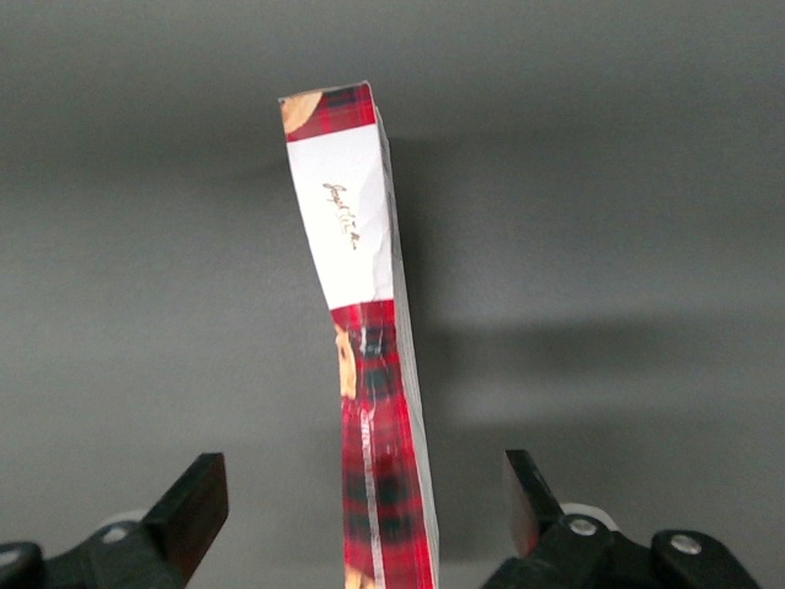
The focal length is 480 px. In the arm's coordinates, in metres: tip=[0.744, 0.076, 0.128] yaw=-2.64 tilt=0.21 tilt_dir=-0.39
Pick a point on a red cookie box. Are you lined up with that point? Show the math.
Red cookie box: pixel (363, 368)
Going straight down, the gripper lands at: (376, 428)
Error right in the picture ≈ -0.005 m
Error up in the picture ≈ 0.024 m
Picture right, in the arm's axes = (cos(yaw), sin(yaw)) = (cos(-2.64), sin(-2.64)) = (-0.877, -0.481)
Picture up, in the arm's axes = (-sin(yaw), cos(yaw)) = (0.481, -0.877)
Move = error right × picture right + error up × picture up = -0.005 × (-0.877, -0.481) + 0.024 × (0.481, -0.877) = (0.016, -0.019) m
Goal = tip + move = (0.744, 0.076) + (0.016, -0.019) = (0.760, 0.057) m
Distance to move = √(0.016² + (-0.019)²) = 0.025 m
Lined up (within 0.02 m)? 0.025 ≥ 0.02, so no
